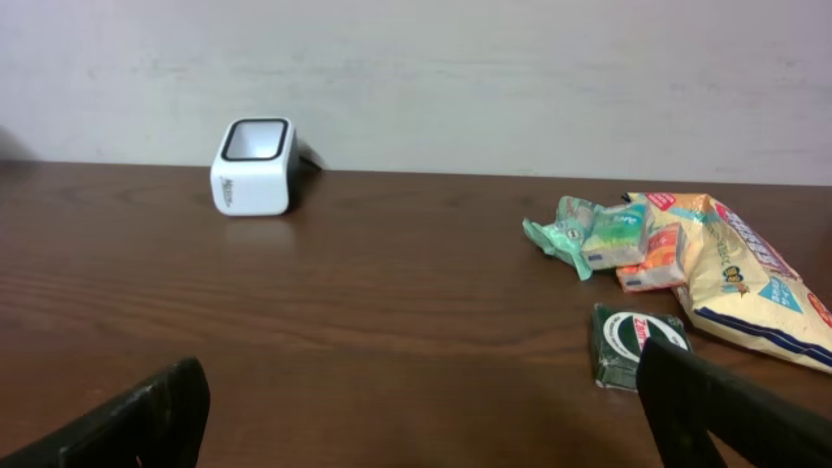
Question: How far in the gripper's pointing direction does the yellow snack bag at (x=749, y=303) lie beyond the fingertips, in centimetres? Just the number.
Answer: 18.2

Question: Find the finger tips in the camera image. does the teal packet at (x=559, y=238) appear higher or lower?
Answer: Higher

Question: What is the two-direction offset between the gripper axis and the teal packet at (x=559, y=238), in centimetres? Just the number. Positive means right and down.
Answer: (14.4, 10.8)

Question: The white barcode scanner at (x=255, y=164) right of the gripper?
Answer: No

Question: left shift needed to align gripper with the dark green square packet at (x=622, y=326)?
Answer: No

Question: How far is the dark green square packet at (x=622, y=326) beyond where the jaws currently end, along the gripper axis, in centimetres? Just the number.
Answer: 18.7

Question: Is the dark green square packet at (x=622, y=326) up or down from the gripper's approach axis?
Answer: down

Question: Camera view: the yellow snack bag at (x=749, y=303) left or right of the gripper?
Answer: right

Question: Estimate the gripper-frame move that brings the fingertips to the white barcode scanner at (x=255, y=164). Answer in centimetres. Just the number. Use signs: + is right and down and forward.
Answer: (-18.2, 5.8, 39.5)

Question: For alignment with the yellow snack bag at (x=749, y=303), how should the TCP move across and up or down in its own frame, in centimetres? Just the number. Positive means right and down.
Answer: (24.1, 10.0)

